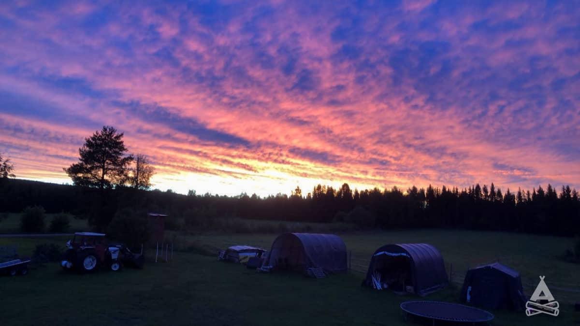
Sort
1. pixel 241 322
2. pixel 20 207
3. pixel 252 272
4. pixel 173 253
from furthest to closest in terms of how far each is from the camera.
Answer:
pixel 20 207 > pixel 173 253 > pixel 252 272 > pixel 241 322

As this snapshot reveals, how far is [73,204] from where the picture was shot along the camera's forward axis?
49156 millimetres

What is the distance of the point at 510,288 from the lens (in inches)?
564

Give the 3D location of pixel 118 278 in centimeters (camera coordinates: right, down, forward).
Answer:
(-808, 546, 1836)

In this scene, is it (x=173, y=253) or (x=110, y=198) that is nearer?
(x=173, y=253)

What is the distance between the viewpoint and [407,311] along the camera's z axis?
472 inches

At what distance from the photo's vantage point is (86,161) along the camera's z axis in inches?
1569

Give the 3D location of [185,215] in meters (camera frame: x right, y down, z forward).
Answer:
(-20.14, 10.14, 75.12)

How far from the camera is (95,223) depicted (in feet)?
129

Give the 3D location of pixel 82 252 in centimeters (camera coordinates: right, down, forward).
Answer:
(-1015, 438, 1912)

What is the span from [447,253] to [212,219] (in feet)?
149

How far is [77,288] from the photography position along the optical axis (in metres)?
15.4

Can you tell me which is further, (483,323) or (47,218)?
(47,218)

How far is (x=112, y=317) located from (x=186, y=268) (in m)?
12.2

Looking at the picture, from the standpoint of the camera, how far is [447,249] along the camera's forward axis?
48406mm

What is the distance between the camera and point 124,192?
41438 mm

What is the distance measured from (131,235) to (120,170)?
16.6 meters

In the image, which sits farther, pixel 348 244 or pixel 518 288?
pixel 348 244

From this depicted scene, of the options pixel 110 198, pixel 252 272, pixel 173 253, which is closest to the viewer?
pixel 252 272

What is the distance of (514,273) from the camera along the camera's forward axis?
15156 millimetres

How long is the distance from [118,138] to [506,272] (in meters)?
38.4

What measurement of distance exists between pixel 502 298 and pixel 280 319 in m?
8.58

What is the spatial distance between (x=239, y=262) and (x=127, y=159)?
72.3 ft
